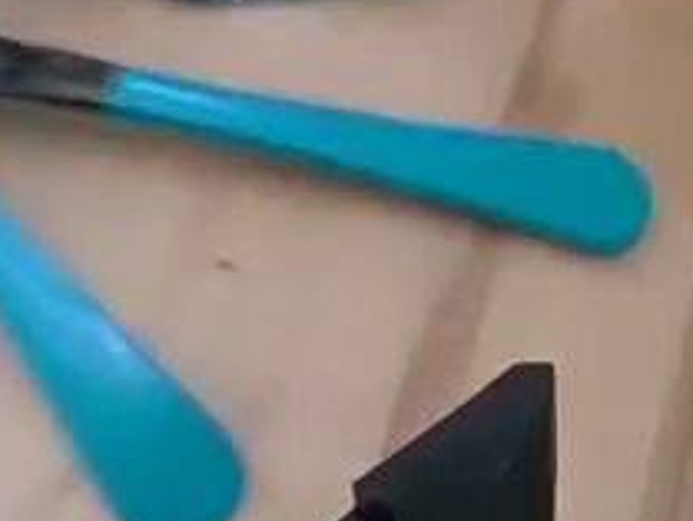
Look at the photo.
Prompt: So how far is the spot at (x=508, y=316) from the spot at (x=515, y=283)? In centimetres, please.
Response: About 0.7 cm

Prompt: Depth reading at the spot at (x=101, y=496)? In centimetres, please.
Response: About 17.9 cm

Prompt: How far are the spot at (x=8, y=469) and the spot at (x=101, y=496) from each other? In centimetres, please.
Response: About 1.4 cm

